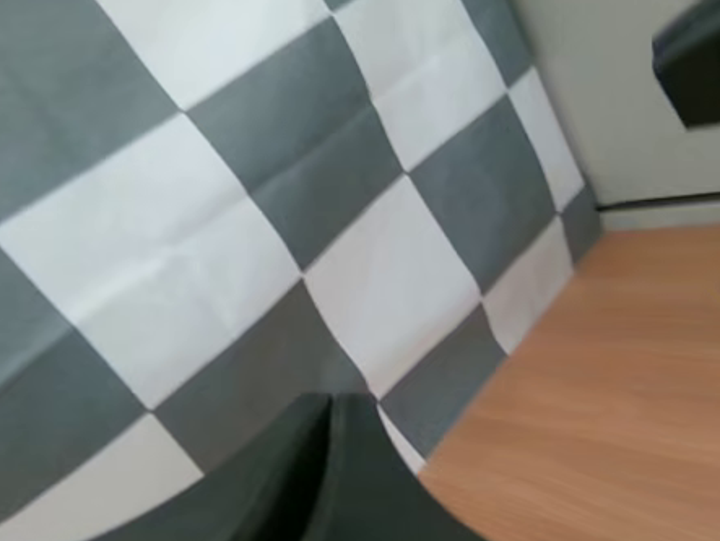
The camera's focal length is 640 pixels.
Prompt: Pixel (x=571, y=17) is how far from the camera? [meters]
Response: Close to 0.663 m.

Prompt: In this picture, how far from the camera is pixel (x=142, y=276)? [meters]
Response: 0.447 m or so.

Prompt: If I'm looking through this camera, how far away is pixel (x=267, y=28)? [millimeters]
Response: Approximately 511 mm.

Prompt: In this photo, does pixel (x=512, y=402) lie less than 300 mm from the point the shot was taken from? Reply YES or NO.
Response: NO

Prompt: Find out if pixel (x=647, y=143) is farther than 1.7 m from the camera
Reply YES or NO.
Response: NO

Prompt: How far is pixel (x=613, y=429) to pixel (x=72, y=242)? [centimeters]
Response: About 44.3 cm.

